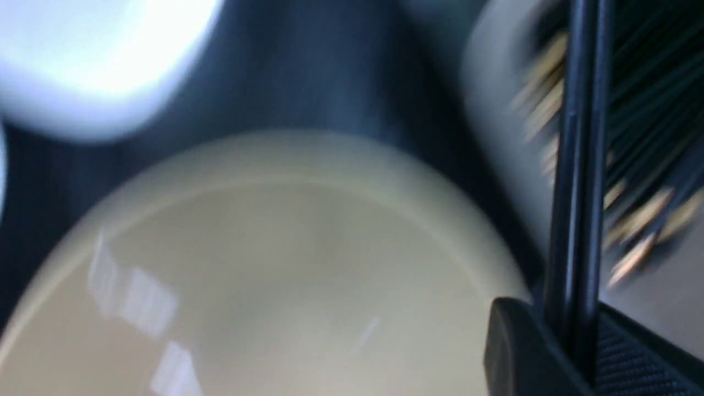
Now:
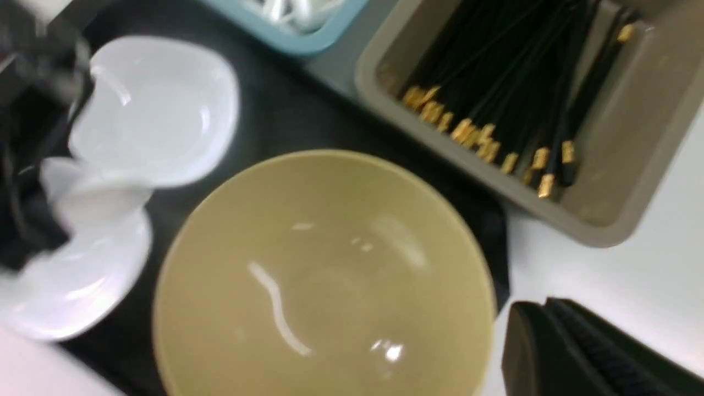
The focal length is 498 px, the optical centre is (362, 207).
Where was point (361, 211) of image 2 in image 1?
[353, 278]
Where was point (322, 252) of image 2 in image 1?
[275, 305]
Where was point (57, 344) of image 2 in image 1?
out of view
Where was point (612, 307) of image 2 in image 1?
out of view
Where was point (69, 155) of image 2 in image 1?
out of view
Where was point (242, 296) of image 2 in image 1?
[131, 360]
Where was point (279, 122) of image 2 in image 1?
[253, 66]
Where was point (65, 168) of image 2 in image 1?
out of view
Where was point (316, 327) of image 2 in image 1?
out of view
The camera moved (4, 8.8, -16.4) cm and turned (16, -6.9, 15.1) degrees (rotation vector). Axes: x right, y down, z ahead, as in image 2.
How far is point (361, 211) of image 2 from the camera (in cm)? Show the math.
Match in image 1: (353, 278)
Lens distortion: small
Corrected for the turn = (353, 278) rotated by (-16, 6.9, -15.1) degrees = (455, 421)
Parallax in y = 421 − 211 = 210 px
Pixels from centre = 421 − 207 = 214 px
Depth = (focal length × move down − pixels from centre × move ahead) ÷ parallax = (498 × 8.8 − 214 × (-16.4)) ÷ 210 = (4382.4 − (-3509.6)) ÷ 210 = 7892 ÷ 210 = 37.6 cm
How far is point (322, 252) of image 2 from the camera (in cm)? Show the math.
Match in image 1: (275, 305)
Lens distortion: small
Corrected for the turn = (275, 305) rotated by (-16, 6.9, -15.1) degrees = (380, 473)
Parallax in y = 473 − 252 = 221 px
Pixels from centre = 473 − 207 = 266 px
Depth = (focal length × move down − pixels from centre × move ahead) ÷ parallax = (498 × 8.8 − 266 × (-16.4)) ÷ 221 = (4382.4 − (-4362.4)) ÷ 221 = 8744.8 ÷ 221 = 39.6 cm
